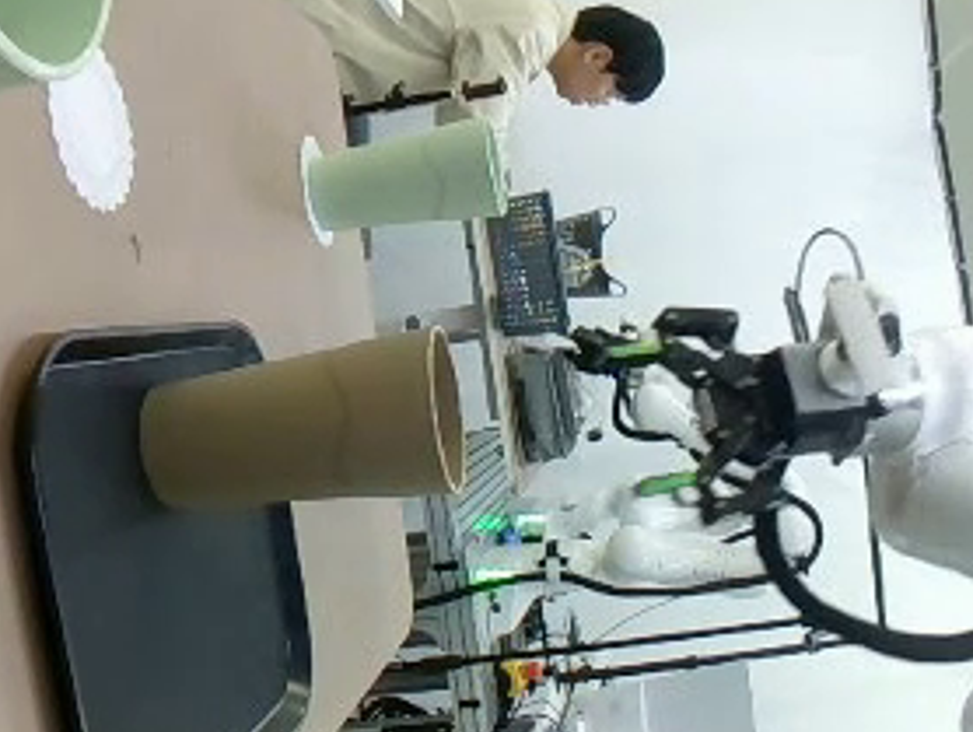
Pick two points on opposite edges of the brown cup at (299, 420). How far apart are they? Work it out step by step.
Actual size ≈ 6.9 cm
Edges: (293, 359), (308, 498)
Apparent size = √((308 - 293)² + (498 - 359)²) = 140 px
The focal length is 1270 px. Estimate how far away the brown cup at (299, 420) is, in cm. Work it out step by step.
Distance from the camera = focal length × actual size / apparent size = 1270 × 6.9 / 140 = 62.6 cm
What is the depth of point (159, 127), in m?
0.74
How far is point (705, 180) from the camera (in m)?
3.55
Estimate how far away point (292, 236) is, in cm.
101.5
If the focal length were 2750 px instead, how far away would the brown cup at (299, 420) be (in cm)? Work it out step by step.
Distance from the camera = focal length × actual size / apparent size = 2750 × 6.9 / 140 = 135.5 cm
